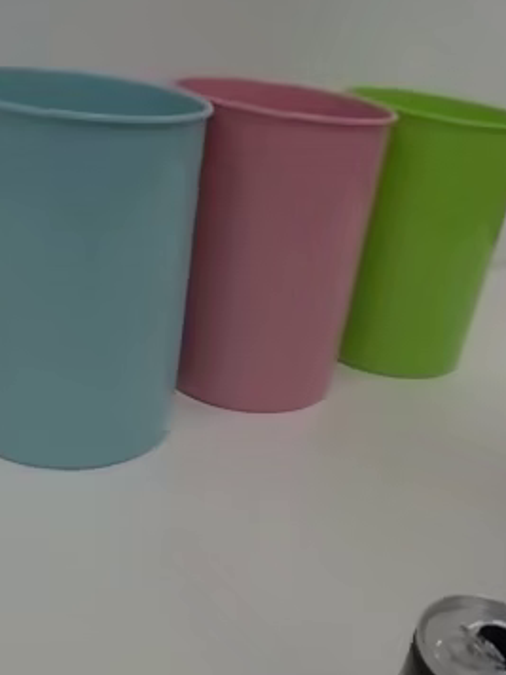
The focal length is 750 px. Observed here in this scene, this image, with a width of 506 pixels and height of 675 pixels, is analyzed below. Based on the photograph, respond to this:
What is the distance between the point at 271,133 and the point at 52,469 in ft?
0.853

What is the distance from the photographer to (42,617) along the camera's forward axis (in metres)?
0.366

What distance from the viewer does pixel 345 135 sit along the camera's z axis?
19.79 inches

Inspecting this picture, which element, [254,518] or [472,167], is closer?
[254,518]

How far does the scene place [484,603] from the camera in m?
0.268

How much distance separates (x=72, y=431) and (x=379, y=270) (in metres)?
0.299

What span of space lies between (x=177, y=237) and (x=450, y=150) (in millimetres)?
250

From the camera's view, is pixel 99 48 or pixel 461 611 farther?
pixel 99 48

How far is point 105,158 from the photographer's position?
0.404 m

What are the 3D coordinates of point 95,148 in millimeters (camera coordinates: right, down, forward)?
(-81, -96, 400)

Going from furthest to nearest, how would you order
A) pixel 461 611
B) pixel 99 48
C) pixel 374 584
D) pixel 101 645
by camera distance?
pixel 99 48, pixel 374 584, pixel 101 645, pixel 461 611

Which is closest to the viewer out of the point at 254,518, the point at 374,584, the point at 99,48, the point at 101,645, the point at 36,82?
the point at 101,645

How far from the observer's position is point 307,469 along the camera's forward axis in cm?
52.4

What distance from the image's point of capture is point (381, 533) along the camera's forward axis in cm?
46.3

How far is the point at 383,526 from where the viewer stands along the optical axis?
1.547 feet

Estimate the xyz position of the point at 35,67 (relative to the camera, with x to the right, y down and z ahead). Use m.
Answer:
(-0.145, -0.177, 0.520)

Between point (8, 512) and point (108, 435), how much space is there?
3.18 inches

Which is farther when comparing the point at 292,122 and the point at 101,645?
the point at 292,122

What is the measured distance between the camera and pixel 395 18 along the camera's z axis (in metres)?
0.728

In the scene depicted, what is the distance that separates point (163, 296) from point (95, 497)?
134mm

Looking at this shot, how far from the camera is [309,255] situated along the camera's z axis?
0.539 metres

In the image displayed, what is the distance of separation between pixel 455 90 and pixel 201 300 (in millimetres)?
427

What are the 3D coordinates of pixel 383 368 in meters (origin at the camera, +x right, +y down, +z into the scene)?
(0.118, 0.029, 0.675)
